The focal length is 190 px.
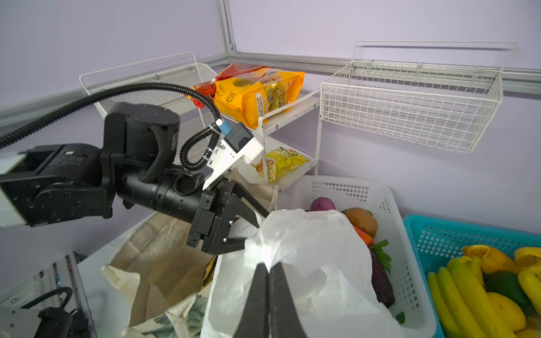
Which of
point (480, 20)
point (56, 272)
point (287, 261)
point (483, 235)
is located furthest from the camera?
point (56, 272)

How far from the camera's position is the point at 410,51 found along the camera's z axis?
40.5 centimetres

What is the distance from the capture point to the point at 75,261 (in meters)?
0.57

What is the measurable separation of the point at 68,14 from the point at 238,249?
62.7 cm

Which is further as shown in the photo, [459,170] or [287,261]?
[459,170]

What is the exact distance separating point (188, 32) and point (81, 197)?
62.5 cm

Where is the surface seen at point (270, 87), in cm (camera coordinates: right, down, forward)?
(0.7, -14.0, 37.0)

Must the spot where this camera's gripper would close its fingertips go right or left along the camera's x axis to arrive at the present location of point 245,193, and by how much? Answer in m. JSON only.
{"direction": "left", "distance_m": 0.032}

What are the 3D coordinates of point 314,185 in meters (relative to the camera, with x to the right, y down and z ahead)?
(0.149, 0.066, 0.603)

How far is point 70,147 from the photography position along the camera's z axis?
0.22 metres

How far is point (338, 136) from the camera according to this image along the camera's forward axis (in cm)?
62.7

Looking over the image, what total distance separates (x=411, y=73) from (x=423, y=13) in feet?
0.33

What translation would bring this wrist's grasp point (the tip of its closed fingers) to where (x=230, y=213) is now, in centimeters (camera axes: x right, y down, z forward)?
(-4.1, 0.2, 11.9)

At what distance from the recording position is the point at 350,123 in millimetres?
410

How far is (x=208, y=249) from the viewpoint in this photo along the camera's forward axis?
0.697ft

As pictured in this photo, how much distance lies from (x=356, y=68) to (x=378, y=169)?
29.3 centimetres

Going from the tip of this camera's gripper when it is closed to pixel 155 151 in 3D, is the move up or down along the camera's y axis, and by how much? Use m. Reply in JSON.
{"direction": "up", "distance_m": 0.063}

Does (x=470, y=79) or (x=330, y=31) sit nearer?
(x=470, y=79)

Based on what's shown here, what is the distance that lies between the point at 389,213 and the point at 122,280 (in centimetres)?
56.7

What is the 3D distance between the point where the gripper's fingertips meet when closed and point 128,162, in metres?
0.20

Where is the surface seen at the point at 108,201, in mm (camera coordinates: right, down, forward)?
(-176, 40, 210)

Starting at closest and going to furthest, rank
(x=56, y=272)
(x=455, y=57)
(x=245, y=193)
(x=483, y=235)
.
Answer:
(x=245, y=193) < (x=455, y=57) < (x=483, y=235) < (x=56, y=272)

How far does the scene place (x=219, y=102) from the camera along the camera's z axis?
0.40 metres

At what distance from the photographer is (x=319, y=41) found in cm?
51.8

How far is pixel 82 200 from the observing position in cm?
19.6

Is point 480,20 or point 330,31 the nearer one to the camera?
point 480,20

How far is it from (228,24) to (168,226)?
68.3 centimetres
